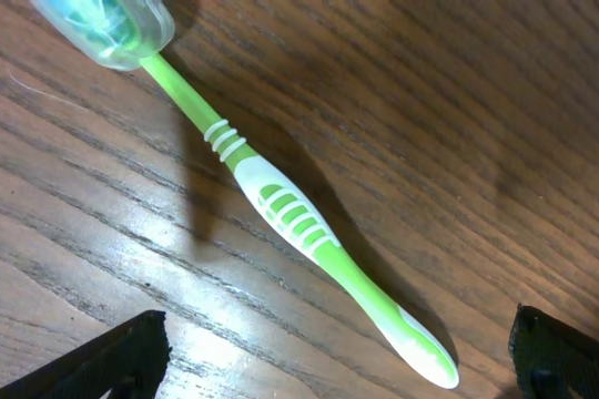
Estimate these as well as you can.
### Relative to the hand, does the toothbrush fall on the left or right?
Left.

### How far must you still advance to be level with the toothbrush?
1.2 in.

### Using the camera on my hand, how far up or down is the toothbrush from where I point?
Up 2.8 in.

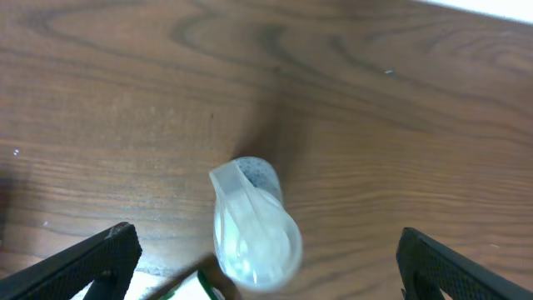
### How far must you still advance to be level with the bottle?
0.5 in.

